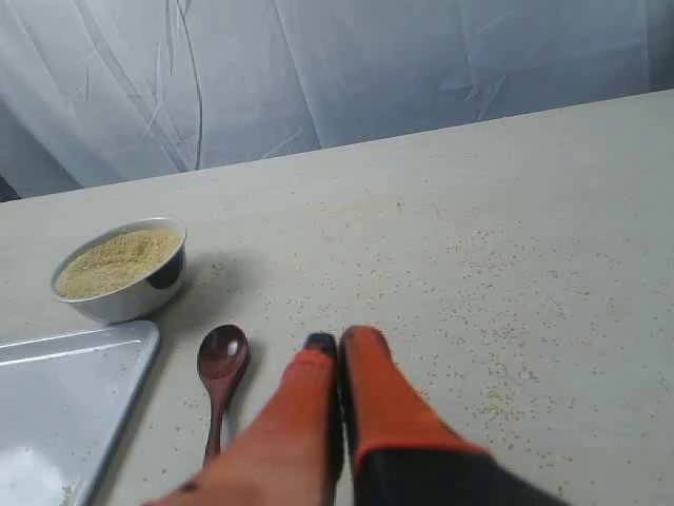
Input: Determine whether the spoon @ column 219, row 369 is positioned at a distance of less than 6 inches from the camera. Yes or no?
Output: no
Input: Estimate, in the real 3D scene, the distance from the spot at pixel column 139, row 490 to the bowl @ column 121, row 271. Give it in inches.
Output: about 7.9 inches
Input: Of the spot at pixel column 195, row 439 and the bowl @ column 121, row 271, is the latter farther from the camera? Yes or no?
Output: yes
